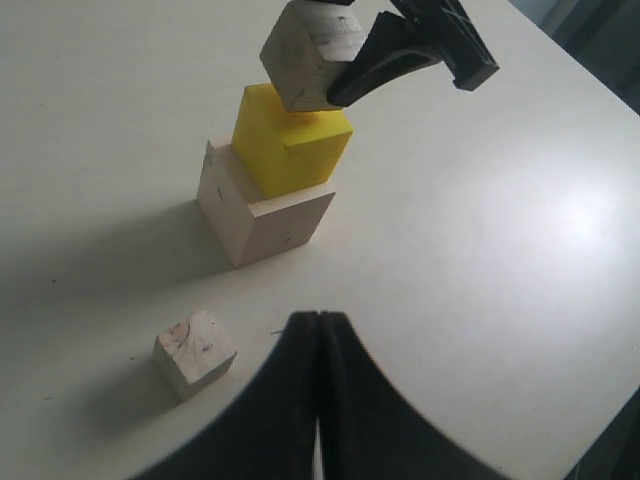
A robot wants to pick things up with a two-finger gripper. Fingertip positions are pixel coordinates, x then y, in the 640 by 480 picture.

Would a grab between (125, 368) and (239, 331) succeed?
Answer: Yes

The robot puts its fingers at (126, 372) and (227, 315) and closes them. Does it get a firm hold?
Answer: Yes

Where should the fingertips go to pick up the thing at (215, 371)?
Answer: [[176, 316], [186, 415]]

